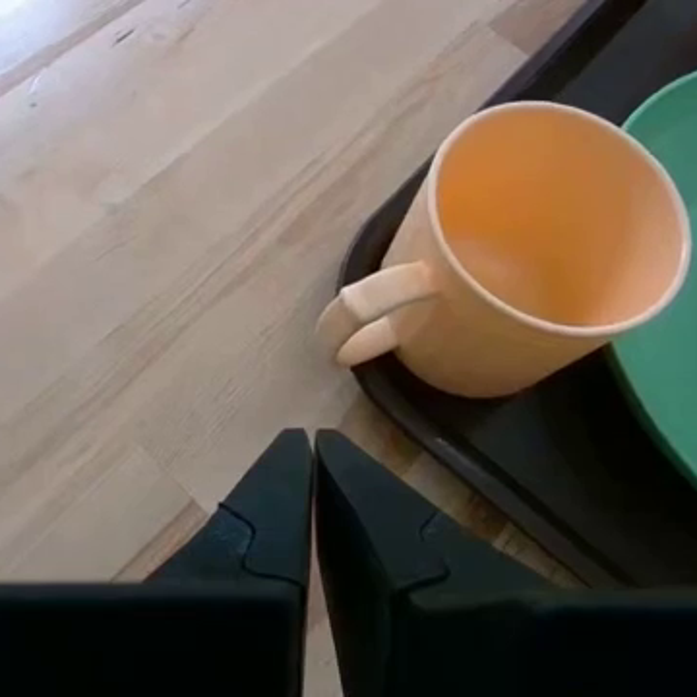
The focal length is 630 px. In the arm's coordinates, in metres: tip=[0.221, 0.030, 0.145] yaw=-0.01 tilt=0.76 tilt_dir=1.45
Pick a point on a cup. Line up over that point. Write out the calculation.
Cup: pixel (529, 244)
Where the gripper would land: (250, 553)
Gap right in the image: about 0.117 m
Gap up in the image: about 0.122 m
Image right, in the arm's axes = (cos(yaw), sin(yaw)) = (cos(-0.01), sin(-0.01)) = (1.000, -0.010)
Image up, in the arm's axes = (-sin(yaw), cos(yaw)) = (0.010, 1.000)
Move = gap right * image right + gap up * image up = 0.117 * (1.000, -0.010) + 0.122 * (0.010, 1.000) = (0.118, 0.121) m
Goal = tip + move = (0.221, 0.030) + (0.118, 0.121) = (0.339, 0.151) m
Distance to move = sqrt(0.118^2 + 0.121^2) = 0.169 m
Lined up already (within 0.02 m)? 0.169 >= 0.02, so no
